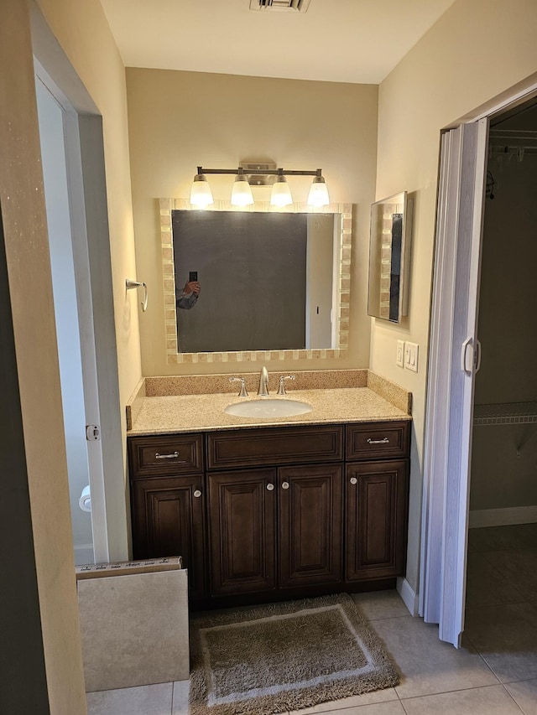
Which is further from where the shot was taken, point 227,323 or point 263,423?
point 227,323

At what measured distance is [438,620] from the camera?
2.06m

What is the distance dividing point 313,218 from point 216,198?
0.51 m

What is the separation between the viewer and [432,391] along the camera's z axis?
198 cm

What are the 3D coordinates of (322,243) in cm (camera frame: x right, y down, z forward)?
(29, -60, 252)

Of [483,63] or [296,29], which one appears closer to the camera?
[483,63]

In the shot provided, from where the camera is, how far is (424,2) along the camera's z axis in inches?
66.6

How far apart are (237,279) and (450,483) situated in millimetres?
1390

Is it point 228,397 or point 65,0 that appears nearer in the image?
point 65,0

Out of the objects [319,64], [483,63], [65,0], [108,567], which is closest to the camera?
[65,0]

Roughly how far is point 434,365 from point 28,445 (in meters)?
1.58

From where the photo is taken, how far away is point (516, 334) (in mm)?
2748

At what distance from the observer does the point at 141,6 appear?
171 centimetres

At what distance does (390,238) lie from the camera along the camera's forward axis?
7.39 feet

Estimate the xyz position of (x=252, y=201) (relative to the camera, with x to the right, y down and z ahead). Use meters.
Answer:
(-0.08, -0.76, 2.34)

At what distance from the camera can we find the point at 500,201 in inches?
104

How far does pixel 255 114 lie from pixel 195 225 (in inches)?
24.0

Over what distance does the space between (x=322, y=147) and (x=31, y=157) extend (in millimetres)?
1844

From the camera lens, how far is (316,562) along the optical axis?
2.20m

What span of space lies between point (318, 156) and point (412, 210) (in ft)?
2.11

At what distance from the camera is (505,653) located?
193 centimetres

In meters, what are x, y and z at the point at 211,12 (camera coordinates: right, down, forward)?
(-0.21, -1.27, 1.76)

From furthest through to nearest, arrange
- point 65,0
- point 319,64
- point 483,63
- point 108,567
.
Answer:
point 319,64
point 108,567
point 483,63
point 65,0
